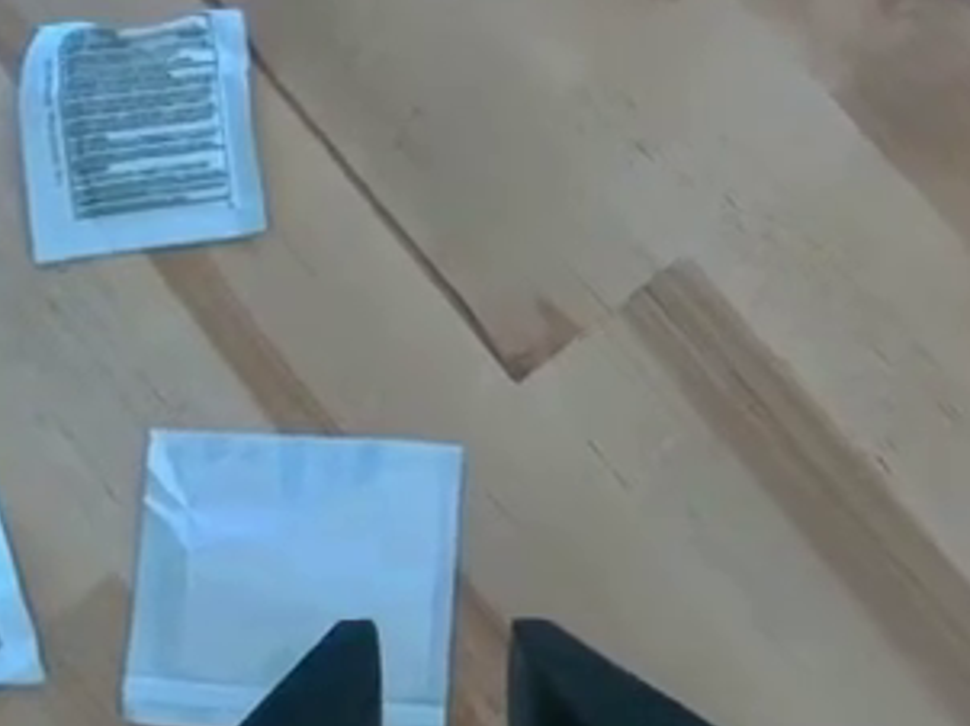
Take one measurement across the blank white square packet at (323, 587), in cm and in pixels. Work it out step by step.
Actual size ≈ 6.3 cm
Endpoints: (140, 572), (453, 599)
Size in the image = sqrt((453 - 140)^2 + (599 - 572)^2) = 314 px
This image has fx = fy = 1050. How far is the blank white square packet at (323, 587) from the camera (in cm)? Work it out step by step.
Distance = focal length * actual size / size in the image = 1050 * 6.3 / 314 = 21.1 cm
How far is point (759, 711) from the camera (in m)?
0.20
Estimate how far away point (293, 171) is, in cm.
22.1
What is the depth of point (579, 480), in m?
0.21
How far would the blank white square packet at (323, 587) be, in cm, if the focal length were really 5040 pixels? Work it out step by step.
Distance = focal length * actual size / size in the image = 5040 * 6.3 / 314 = 101.1 cm
